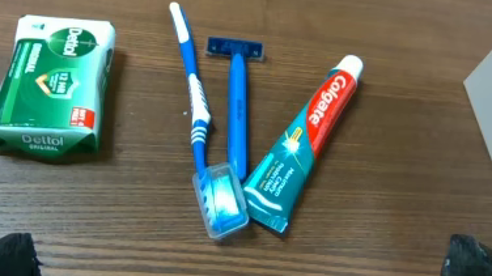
1. Is the gripper's aim off the toothpaste tube at pixel column 274, row 183 by no more than 3 cm? Reply YES or NO.
NO.
2. I'd like the distance from the camera to the toothpaste tube at pixel column 274, row 183.
23.6 cm.
